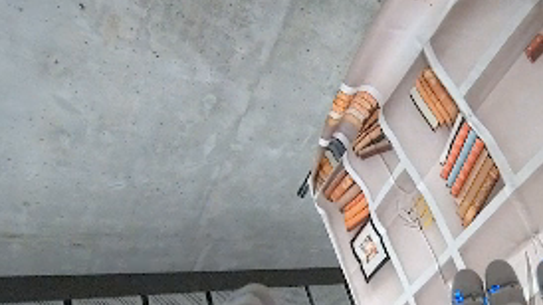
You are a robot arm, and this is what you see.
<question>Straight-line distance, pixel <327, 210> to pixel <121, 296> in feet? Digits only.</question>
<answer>2.7</answer>
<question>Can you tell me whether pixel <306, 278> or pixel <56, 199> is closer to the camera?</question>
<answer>pixel <56, 199></answer>
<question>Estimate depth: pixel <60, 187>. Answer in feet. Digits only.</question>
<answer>4.3</answer>
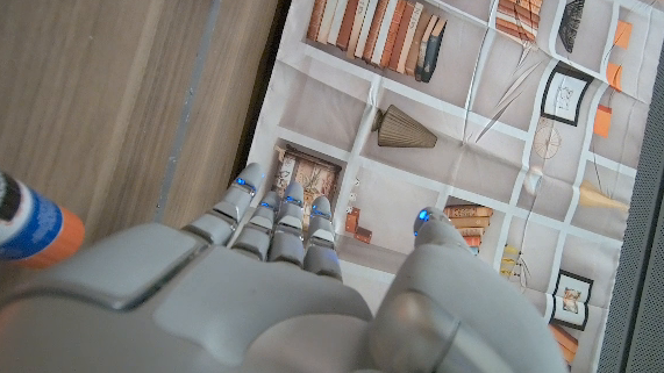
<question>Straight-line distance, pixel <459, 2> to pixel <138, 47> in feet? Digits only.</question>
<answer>1.9</answer>
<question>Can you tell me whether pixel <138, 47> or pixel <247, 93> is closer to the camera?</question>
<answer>pixel <138, 47></answer>
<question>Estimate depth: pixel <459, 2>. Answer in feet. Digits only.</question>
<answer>1.7</answer>
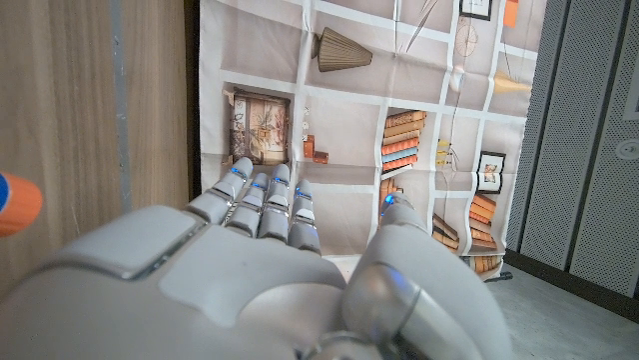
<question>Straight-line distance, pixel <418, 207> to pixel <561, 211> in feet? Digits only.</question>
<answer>3.3</answer>
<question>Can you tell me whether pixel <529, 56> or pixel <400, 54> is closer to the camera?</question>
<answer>pixel <400, 54></answer>
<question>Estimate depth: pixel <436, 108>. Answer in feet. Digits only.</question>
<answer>1.8</answer>
